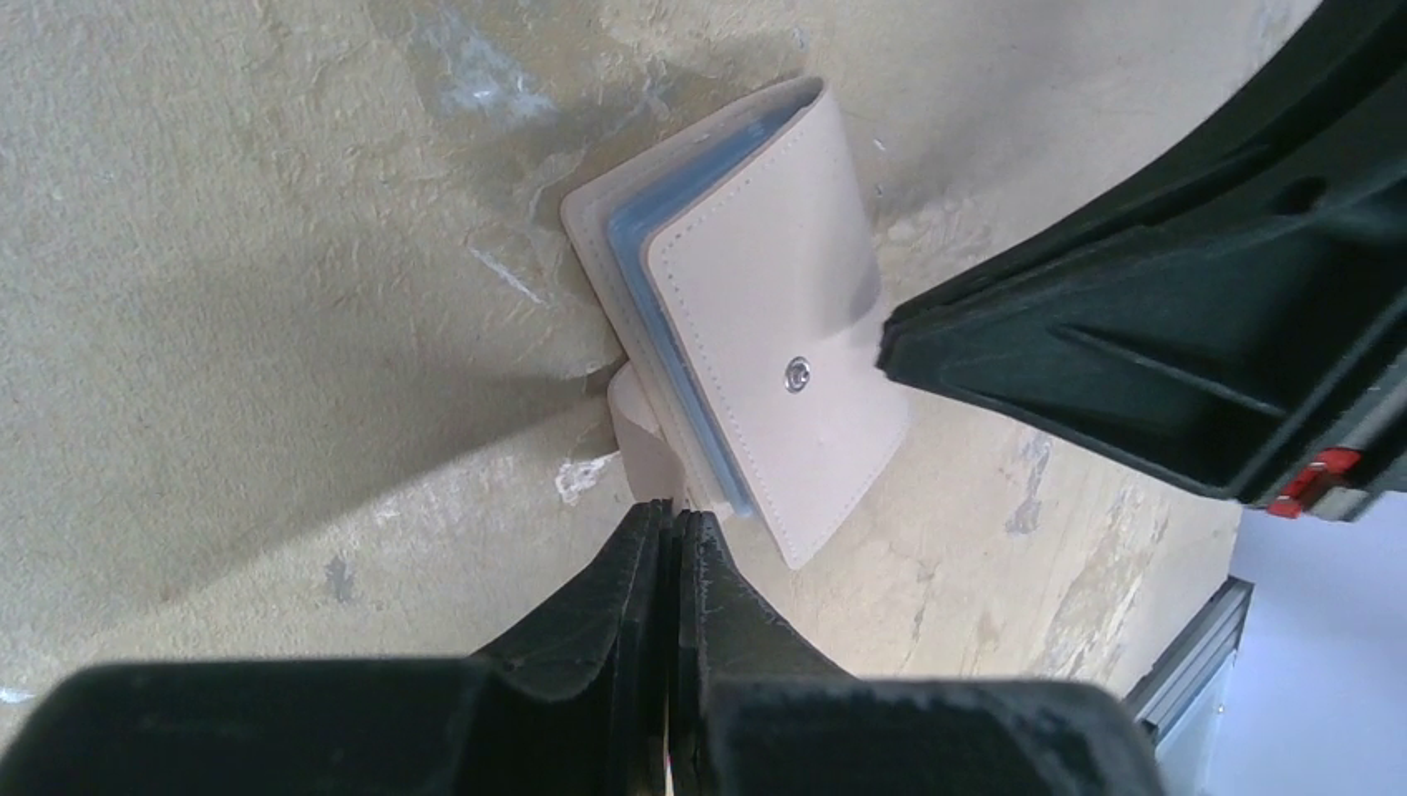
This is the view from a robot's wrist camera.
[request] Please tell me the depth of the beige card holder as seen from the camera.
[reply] Around 0.168 meters.
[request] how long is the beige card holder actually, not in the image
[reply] I'd put the beige card holder at 0.115 meters.
